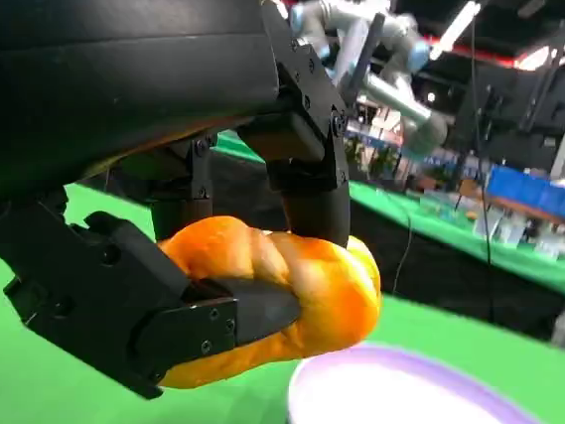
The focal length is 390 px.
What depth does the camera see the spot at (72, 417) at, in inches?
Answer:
It's about 7.8 in away.
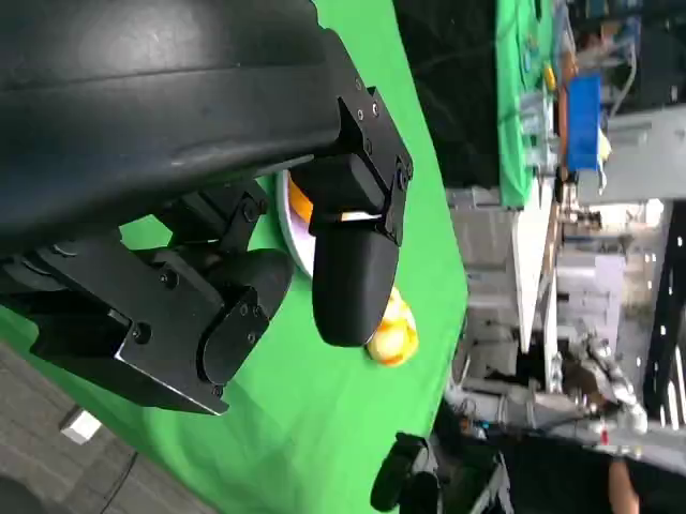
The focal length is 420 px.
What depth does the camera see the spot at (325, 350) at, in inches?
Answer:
It's about 18.0 in away.
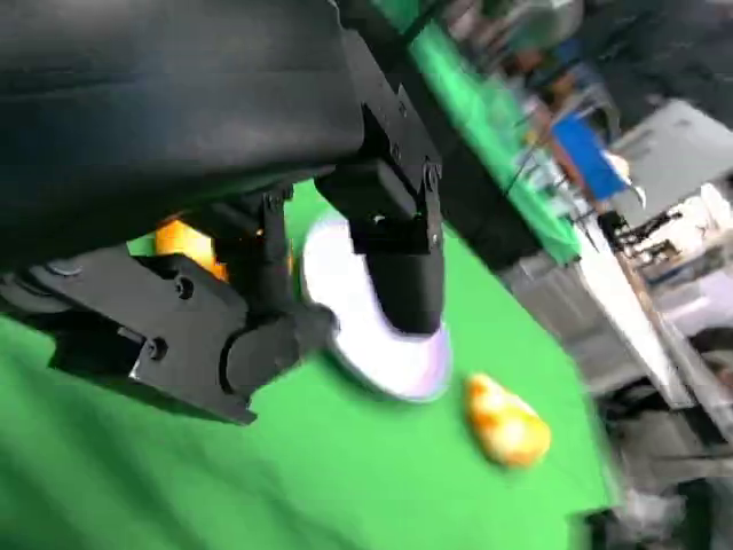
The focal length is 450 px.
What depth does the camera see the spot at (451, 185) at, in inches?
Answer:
It's about 41.9 in away.
